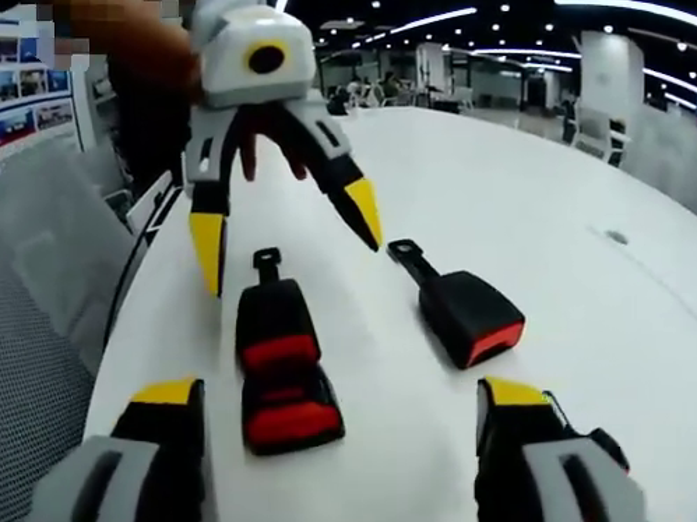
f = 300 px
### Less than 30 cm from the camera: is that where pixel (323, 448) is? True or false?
true

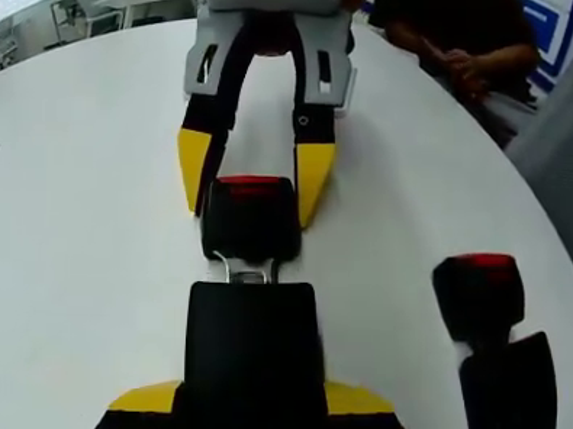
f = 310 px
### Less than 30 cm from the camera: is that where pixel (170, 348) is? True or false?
true

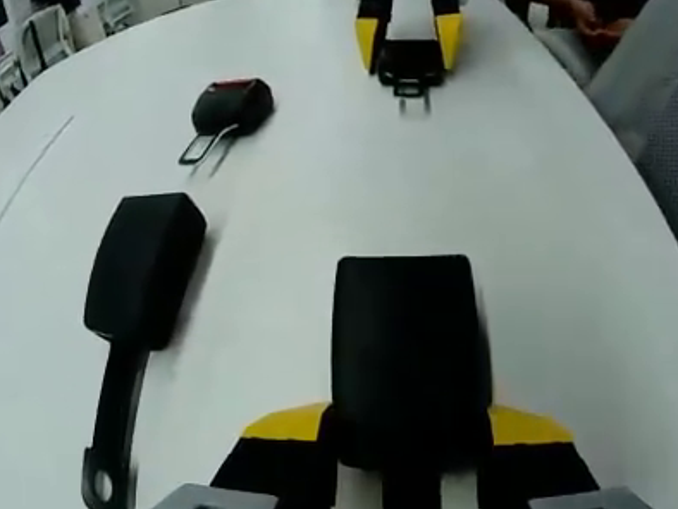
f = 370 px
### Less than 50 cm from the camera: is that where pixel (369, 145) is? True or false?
true

